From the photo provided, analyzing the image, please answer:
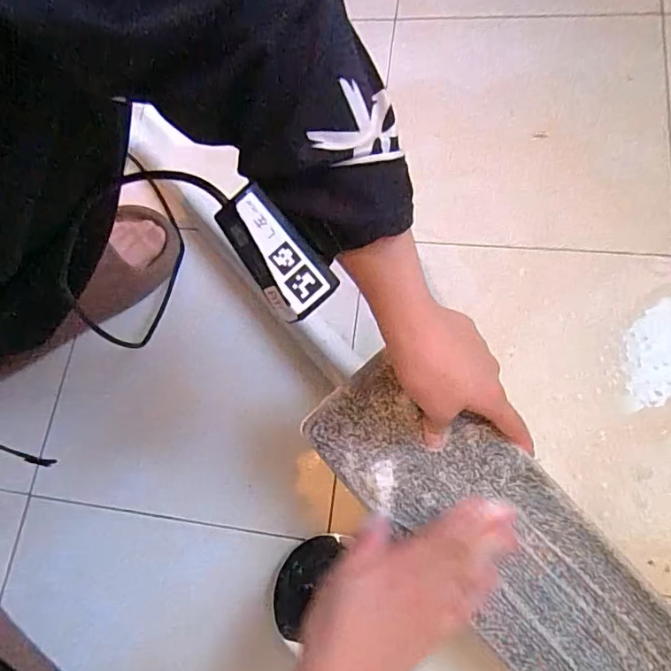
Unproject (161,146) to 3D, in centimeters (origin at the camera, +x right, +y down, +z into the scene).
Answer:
(-21.1, -22.9, 61.1)

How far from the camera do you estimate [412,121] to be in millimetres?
604

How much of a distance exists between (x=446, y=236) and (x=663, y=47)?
1.288 ft

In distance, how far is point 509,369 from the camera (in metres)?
0.49

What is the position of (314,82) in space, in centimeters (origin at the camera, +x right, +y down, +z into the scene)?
(-1.0, -11.8, 23.5)

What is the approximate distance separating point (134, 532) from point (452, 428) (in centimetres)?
32.6

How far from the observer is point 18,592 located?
1.603 ft

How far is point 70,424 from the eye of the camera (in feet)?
1.77

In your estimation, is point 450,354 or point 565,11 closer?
point 450,354

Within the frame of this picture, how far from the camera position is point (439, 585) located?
1.138ft

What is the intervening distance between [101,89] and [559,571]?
1.381 feet

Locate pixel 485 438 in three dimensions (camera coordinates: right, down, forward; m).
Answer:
(0.111, 0.076, 0.374)

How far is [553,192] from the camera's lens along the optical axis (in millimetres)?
551

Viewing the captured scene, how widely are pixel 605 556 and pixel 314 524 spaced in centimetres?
23.8

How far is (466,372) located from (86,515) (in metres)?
0.40

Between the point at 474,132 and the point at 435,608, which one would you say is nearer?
the point at 435,608

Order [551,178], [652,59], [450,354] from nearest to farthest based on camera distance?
[450,354], [551,178], [652,59]

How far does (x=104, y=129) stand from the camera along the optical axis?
0.25 metres

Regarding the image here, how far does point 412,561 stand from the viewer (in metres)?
0.35

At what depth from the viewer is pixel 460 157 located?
578 millimetres

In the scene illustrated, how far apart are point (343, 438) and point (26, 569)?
0.36 metres

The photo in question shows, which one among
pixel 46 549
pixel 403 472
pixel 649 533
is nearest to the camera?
pixel 403 472

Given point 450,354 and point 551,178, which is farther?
point 551,178
